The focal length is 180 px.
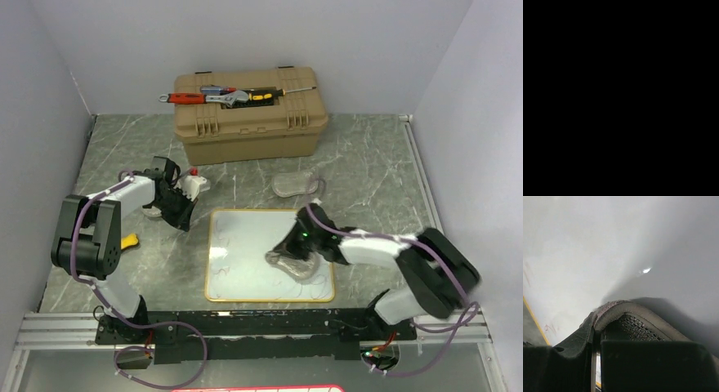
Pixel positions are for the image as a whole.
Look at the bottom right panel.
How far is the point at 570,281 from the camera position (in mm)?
168

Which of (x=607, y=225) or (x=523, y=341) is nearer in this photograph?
(x=607, y=225)

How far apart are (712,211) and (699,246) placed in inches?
0.57

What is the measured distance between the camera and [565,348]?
0.232 ft

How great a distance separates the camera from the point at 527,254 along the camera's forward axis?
19.6 cm

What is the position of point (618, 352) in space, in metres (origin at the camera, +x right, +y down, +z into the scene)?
(0.000, 0.011, 0.032)

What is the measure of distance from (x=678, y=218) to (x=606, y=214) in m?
0.04

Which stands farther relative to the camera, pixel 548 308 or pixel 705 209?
pixel 548 308

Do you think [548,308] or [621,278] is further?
[548,308]

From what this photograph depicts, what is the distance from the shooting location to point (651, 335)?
107 millimetres

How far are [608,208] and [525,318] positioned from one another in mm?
322

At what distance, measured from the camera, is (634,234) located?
10.0 centimetres

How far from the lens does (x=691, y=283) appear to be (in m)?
0.09

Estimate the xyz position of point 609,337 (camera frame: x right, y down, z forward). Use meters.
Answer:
(-0.006, 0.021, 0.088)

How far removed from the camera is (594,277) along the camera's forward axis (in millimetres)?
141

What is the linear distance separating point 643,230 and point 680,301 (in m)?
0.04

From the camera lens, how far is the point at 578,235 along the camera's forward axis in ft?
0.42
